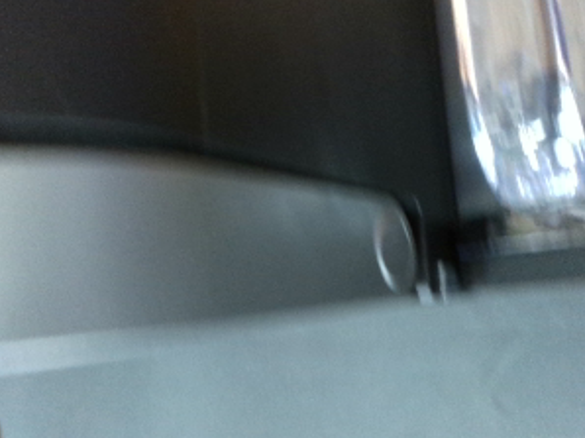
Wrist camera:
What depth would a depth sensor at the camera report for the keurig machine @ (201, 238)? (in centimeters) Just the number. 11.1
In this picture, how far from the camera is the surface at (110, 211)? (in centimeters) Just the number. 10.0
Tell me if the small round button @ (393, 250) is beyond 36 centimeters from the camera. (yes/no) no
Using depth, how far is the small round button @ (393, 250) from the keurig machine @ (201, 238)? (in centimeters) Just the number. 8.0
Tell me how far into the scene the surface at (65, 368) sits, measured from the camera. (in centimeters) Just the number. 65.8
How far is the surface at (158, 433) from me, looking through this camera? (in centimeters) Just the number. 56.7
Length of the straight line joining the surface at (65, 368) and the surface at (161, 167)? (in centimeters) Just the number. 61.8
Tell me by how much the surface at (462, 340) is farther from the camera than the surface at (161, 167). (in centimeters) Just the number. 30.1
